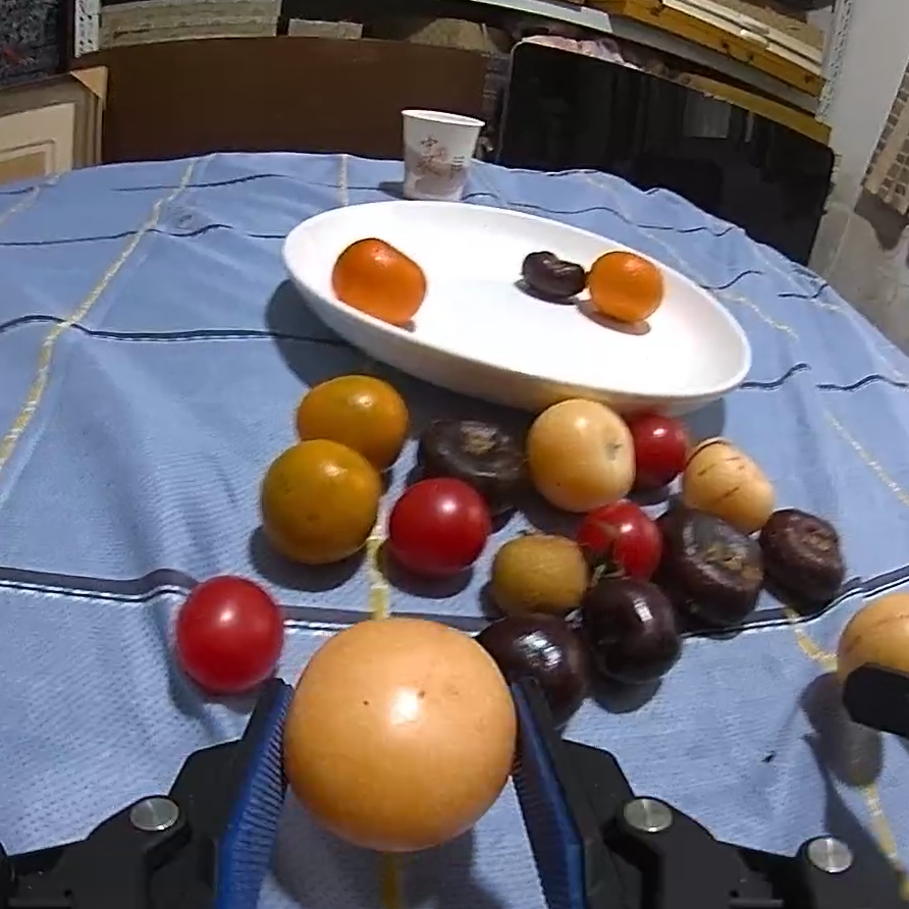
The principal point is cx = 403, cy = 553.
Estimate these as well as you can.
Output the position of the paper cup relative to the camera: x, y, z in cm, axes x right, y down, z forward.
(3.5, -34.5, 46.4)

